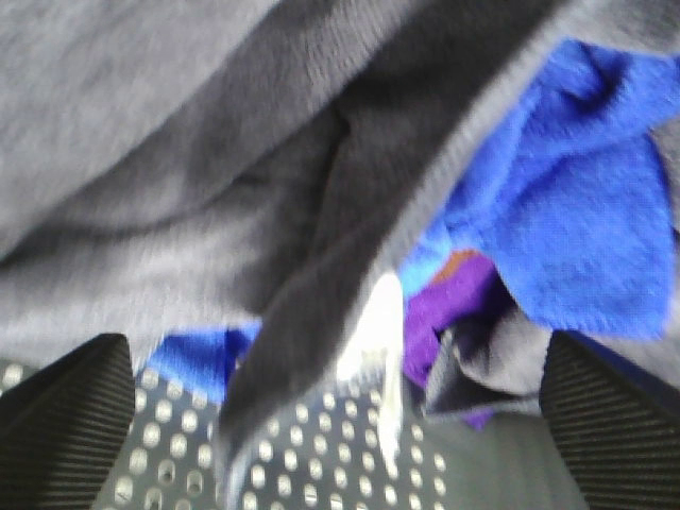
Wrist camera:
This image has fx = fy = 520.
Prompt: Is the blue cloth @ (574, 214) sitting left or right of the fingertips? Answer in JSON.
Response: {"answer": "right"}

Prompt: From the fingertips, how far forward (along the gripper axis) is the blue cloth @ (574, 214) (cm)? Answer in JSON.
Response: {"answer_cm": 3.4}

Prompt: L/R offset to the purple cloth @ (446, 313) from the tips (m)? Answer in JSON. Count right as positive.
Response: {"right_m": 0.045}

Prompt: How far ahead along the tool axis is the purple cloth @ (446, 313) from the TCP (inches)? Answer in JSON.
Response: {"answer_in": 3.2}

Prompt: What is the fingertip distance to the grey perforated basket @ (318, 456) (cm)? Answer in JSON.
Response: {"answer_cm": 10.8}

